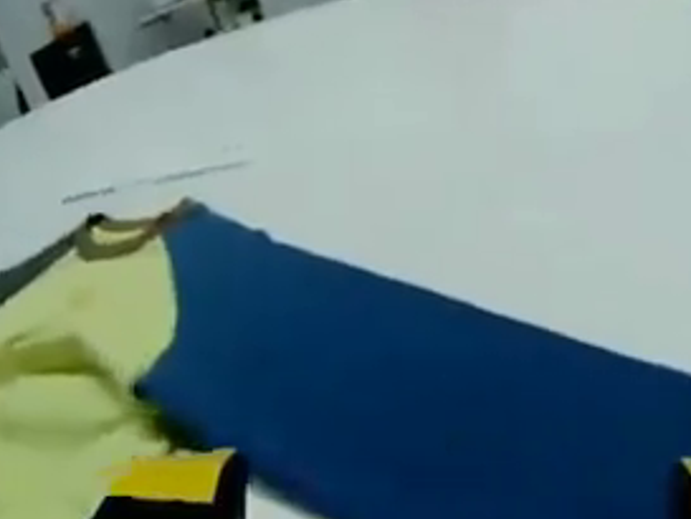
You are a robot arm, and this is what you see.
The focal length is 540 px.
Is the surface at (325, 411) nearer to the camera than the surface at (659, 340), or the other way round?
Pretty sure it's the surface at (659, 340).

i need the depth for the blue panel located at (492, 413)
It's 8.0in away.

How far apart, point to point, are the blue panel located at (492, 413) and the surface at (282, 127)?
15.4in

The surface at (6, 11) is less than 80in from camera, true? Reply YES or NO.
NO

